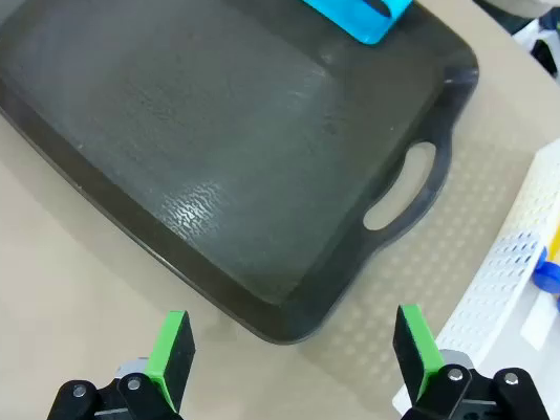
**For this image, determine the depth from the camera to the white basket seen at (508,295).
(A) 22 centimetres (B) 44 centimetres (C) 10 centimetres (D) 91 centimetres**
A

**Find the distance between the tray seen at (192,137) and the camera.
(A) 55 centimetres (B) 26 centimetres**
B

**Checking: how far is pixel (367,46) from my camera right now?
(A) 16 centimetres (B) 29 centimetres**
B

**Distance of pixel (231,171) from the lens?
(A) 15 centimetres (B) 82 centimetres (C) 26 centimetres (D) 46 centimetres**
C

